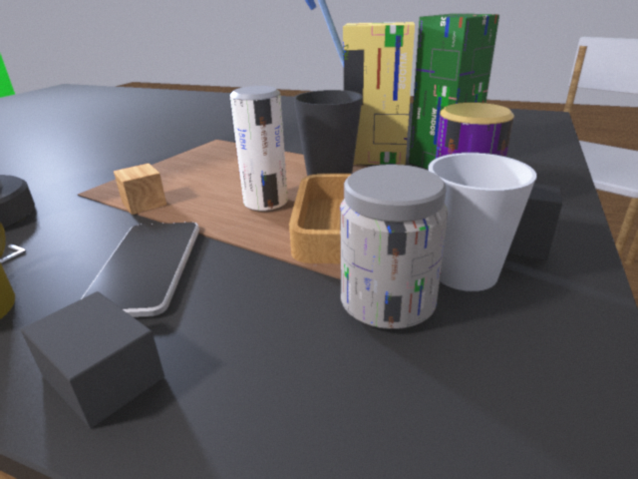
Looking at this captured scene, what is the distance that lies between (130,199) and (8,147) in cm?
44.3

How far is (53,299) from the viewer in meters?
0.384

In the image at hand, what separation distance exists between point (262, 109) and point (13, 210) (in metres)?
0.313

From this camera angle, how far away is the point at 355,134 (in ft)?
1.824

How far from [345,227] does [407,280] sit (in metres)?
0.057

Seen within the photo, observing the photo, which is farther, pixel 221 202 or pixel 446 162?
pixel 221 202

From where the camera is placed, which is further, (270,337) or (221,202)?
(221,202)

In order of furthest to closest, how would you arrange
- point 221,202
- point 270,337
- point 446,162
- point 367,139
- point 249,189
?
point 367,139 > point 221,202 > point 249,189 > point 446,162 > point 270,337

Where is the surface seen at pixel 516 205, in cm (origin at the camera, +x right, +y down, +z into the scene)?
(14.8, -2.6, 33.0)

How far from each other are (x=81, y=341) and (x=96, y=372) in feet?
0.089

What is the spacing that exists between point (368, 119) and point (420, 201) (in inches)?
14.12

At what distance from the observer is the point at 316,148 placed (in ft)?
1.804

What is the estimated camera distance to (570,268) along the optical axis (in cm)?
40.1

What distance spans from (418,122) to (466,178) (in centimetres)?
24.4

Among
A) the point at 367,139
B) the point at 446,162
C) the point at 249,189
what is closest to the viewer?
the point at 446,162

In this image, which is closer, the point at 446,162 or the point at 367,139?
the point at 446,162

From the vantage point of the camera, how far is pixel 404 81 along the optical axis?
57.9 cm

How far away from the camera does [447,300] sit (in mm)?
366

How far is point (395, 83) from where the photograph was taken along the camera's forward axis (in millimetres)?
582

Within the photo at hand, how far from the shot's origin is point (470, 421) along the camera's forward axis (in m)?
0.265

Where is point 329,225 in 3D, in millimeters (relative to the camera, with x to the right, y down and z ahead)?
(11, -16, 478)

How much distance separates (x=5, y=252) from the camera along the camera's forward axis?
0.457m

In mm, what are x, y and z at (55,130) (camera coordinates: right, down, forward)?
(-522, -216, 872)
